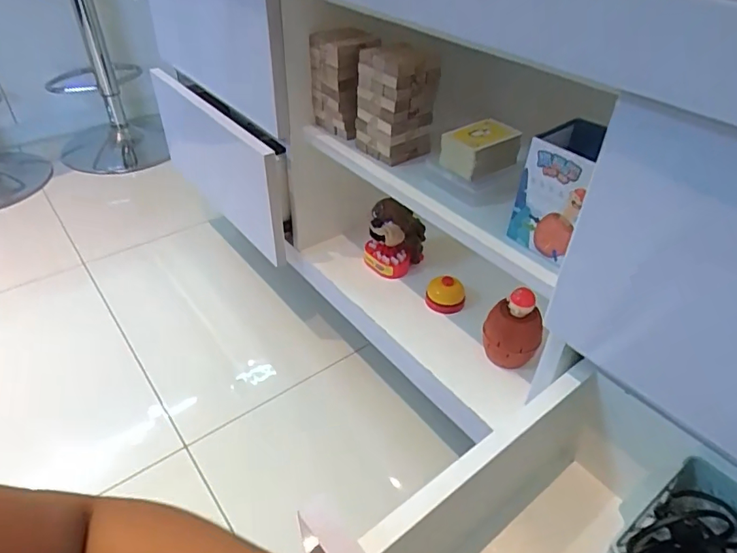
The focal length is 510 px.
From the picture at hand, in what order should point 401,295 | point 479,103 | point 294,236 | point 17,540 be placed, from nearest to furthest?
point 17,540
point 479,103
point 401,295
point 294,236

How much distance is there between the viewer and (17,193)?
1.55m

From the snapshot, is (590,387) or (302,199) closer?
(590,387)

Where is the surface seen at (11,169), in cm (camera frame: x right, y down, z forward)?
(-107.8, -32.2, 153.2)

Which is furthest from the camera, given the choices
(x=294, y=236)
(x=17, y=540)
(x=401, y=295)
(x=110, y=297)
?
(x=110, y=297)

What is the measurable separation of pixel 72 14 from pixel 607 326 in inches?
62.38

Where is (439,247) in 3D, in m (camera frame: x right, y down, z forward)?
(0.138, -0.057, 0.987)

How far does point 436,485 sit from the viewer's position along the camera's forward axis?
401 millimetres

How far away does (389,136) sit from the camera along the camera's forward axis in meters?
0.66

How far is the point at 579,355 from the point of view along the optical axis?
0.50m

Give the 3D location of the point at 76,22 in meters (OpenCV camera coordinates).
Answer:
(-0.830, -0.723, 1.445)

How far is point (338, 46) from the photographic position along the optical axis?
2.234 ft

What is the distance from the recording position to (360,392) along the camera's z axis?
90.9 cm

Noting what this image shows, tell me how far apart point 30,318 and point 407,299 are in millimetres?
845

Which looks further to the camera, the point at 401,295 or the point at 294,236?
the point at 294,236

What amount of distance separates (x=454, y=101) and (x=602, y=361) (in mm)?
386

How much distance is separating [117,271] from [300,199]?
526 mm

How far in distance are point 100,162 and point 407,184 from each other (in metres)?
1.40

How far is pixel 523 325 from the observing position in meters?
0.67

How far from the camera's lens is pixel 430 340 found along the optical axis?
0.79 meters

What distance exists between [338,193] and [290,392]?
0.36 metres

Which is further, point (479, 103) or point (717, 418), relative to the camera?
point (479, 103)

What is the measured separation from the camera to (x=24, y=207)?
1.42m
